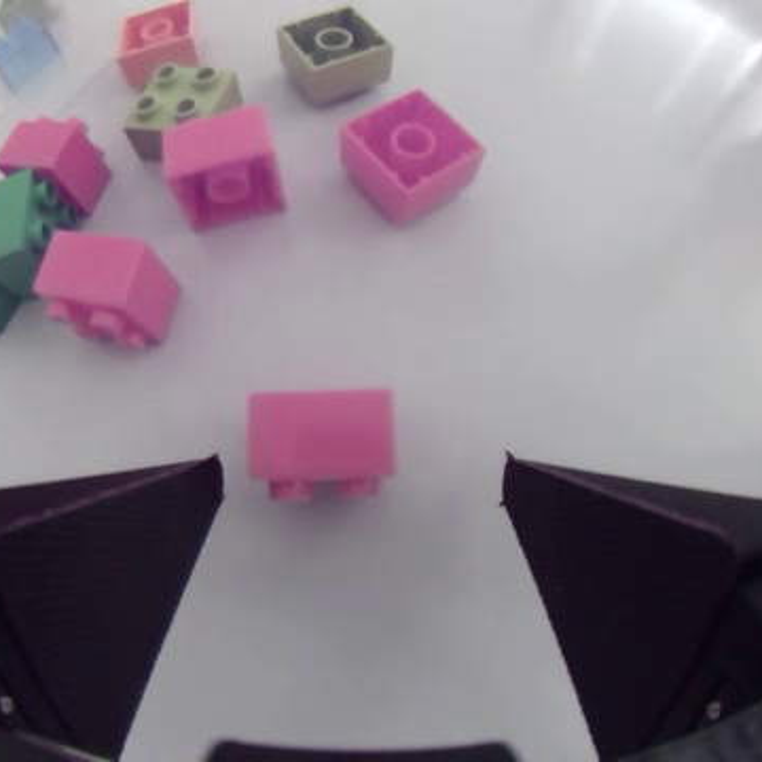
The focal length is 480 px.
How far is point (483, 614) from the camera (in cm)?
11.8
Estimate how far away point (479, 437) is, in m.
0.132
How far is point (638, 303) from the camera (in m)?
0.145
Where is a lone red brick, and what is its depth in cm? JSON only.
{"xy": [320, 432], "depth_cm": 10.1}
